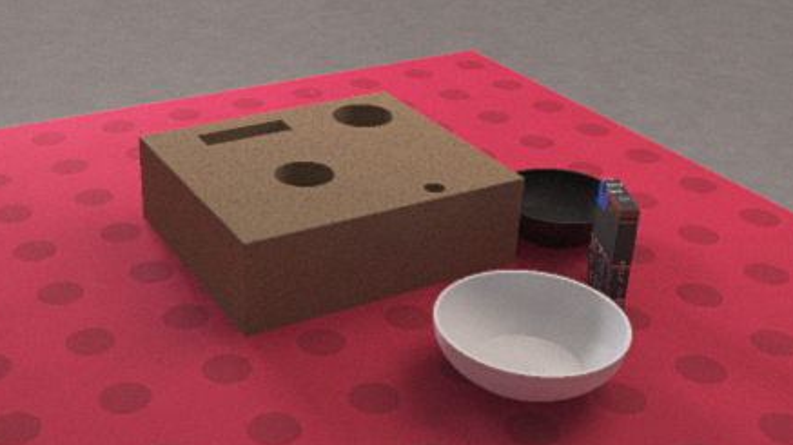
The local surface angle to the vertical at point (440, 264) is 0 degrees.
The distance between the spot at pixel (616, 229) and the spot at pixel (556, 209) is 125 mm.
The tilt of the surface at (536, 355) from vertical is 90 degrees.
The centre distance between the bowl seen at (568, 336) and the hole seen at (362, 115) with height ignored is 237 mm.
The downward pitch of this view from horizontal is 28 degrees.
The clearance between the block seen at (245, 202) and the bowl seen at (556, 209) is 6 mm.
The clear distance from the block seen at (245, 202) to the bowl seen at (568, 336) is 50 mm.
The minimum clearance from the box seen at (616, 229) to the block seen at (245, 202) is 46 mm.
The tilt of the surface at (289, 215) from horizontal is 0 degrees.
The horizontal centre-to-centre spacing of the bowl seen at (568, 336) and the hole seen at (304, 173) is 174 mm.
